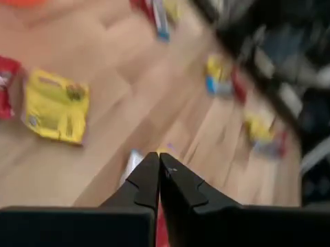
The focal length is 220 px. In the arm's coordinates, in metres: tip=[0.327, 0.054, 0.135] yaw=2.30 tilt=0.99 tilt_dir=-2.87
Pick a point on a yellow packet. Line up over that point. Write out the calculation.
Yellow packet: at (56, 106)
Spot straight below the gripper: (67, 205)
Offset right in the image ≈ -0.031 m
Offset up in the image ≈ 0.099 m
Image right, in the arm's axes = (cos(yaw), sin(yaw)) = (cos(2.30), sin(2.30)) = (-0.666, 0.746)
Image up, in the arm's axes = (-sin(yaw), cos(yaw)) = (-0.746, -0.666)
Move = offset right · image right + offset up · image up = -0.031 · (-0.666, 0.746) + 0.099 · (-0.746, -0.666) = (-0.053, -0.089) m
Goal = tip + move = (0.327, 0.054) + (-0.053, -0.089) = (0.274, -0.035) m
Distance to move = √((-0.053)² + (-0.089)²) = 0.104 m
Already lined up (within 0.02 m)? 0.104 ≥ 0.02, so no
